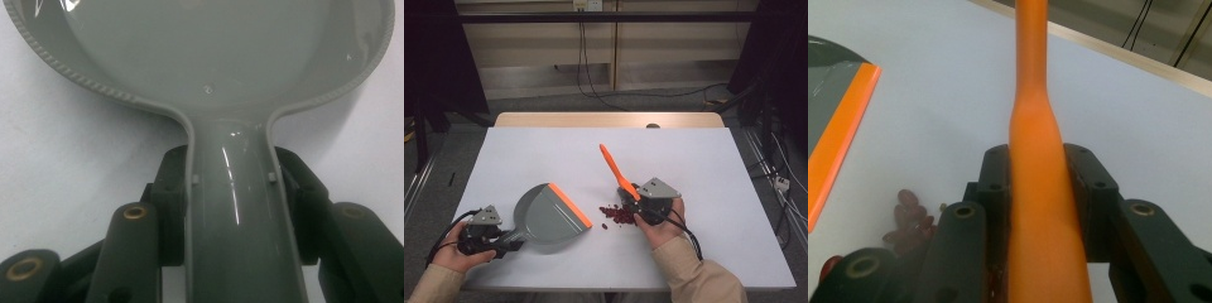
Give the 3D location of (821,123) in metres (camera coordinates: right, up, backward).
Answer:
(-0.138, 0.021, -0.200)

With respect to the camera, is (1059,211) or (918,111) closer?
(1059,211)

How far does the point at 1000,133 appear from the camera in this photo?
8.62 inches

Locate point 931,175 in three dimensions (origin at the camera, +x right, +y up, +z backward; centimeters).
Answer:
(-5.2, -1.5, -18.1)

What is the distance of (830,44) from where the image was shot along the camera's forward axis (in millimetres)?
252

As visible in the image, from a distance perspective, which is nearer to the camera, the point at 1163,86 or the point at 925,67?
the point at 925,67

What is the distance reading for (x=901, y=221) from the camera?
0.15 meters

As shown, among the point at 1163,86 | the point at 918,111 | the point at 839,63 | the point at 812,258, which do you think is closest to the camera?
the point at 812,258

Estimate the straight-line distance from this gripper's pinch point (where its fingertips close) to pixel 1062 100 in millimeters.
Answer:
166

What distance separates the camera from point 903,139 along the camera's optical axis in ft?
0.66

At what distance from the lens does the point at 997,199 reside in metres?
0.08

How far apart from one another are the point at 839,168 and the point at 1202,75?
58.43 inches

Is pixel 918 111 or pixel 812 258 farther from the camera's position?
pixel 918 111

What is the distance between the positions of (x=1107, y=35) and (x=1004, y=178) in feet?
4.74

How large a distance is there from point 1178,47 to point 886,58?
4.406 ft

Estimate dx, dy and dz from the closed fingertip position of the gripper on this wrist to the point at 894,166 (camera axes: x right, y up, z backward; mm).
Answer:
(-86, -3, -70)

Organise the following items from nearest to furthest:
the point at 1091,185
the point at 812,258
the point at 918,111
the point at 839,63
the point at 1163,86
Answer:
the point at 1091,185
the point at 812,258
the point at 918,111
the point at 839,63
the point at 1163,86

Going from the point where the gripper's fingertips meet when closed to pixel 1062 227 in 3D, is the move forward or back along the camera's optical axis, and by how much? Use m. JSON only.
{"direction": "back", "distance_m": 0.035}

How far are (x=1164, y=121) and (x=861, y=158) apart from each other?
0.26 metres

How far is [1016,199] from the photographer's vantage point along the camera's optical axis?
3.39 inches

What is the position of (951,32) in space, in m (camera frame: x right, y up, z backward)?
(-0.074, 0.151, -0.347)

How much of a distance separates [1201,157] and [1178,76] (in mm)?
205

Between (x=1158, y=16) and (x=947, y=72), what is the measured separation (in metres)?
1.26

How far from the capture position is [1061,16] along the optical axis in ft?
4.59

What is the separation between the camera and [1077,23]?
1.37m

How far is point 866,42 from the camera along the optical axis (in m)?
0.30

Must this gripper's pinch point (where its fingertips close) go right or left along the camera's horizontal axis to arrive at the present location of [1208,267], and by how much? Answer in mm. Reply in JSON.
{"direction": "right", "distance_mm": 27}
